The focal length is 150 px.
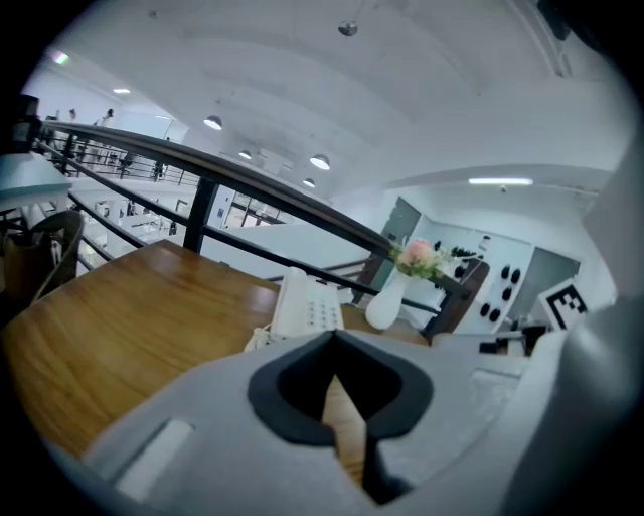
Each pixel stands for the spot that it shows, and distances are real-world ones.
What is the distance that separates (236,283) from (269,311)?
13.7 centimetres

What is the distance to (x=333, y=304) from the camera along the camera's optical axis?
0.438 metres

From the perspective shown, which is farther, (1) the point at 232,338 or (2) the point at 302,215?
(2) the point at 302,215

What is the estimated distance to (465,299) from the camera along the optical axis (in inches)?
39.94

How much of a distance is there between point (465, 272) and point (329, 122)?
4237 millimetres

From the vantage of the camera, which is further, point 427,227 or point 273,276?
point 427,227

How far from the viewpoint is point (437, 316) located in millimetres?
980

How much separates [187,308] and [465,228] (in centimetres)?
461.9

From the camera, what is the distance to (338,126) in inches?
123.50

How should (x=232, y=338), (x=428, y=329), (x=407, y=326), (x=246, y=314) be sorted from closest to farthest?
(x=232, y=338) → (x=246, y=314) → (x=407, y=326) → (x=428, y=329)

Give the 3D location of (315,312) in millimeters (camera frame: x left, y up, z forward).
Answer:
(27, -145, 379)

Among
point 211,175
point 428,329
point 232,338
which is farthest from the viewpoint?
point 428,329

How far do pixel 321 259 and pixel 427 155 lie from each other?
2.270 m

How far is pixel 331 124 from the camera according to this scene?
10.296 ft

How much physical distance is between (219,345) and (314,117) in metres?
4.649

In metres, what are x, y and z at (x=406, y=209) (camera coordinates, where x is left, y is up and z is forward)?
(-2.112, 1.264, 3.640)

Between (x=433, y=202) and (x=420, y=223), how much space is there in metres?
0.715

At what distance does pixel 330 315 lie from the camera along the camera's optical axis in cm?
39.6

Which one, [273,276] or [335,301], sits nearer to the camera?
[335,301]

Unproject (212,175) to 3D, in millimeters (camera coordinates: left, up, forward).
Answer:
(392, 282, 418)

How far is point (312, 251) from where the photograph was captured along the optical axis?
2.197 metres

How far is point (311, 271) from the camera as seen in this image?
63.8 cm

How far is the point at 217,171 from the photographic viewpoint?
414 mm
